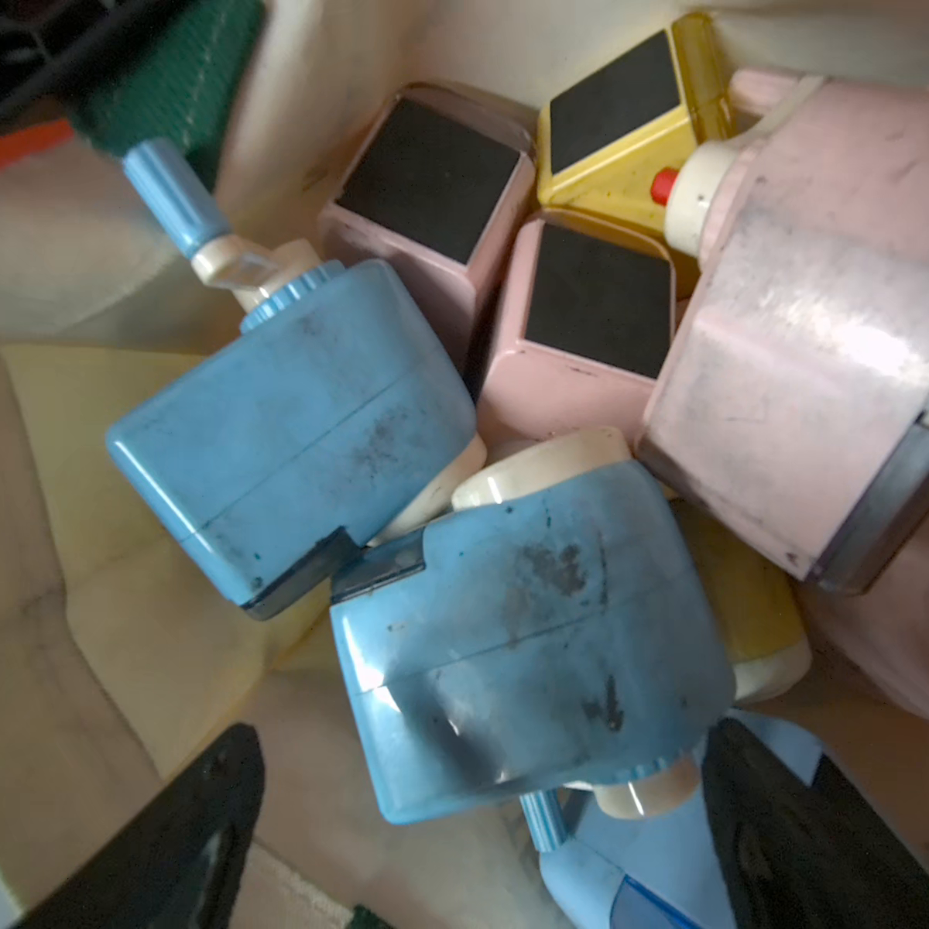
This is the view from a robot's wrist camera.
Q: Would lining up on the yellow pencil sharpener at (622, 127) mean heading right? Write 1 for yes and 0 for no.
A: 1
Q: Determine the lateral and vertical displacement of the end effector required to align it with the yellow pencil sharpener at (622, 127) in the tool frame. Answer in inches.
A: 1.5 in to the right; 3.9 in up
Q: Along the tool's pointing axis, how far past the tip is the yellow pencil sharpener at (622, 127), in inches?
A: 4.4 in
